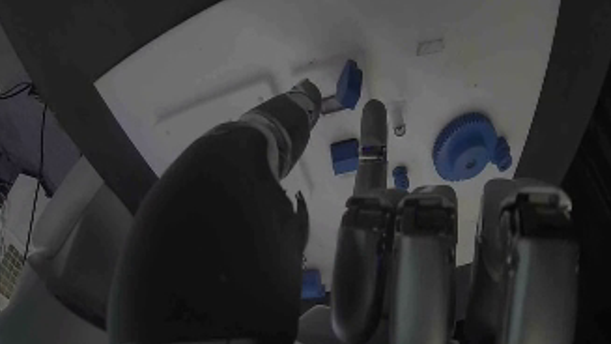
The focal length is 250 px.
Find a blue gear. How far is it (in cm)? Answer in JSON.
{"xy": [466, 144], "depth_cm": 19.1}
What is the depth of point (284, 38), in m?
0.160
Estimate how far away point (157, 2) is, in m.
0.145
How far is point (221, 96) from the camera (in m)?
0.176
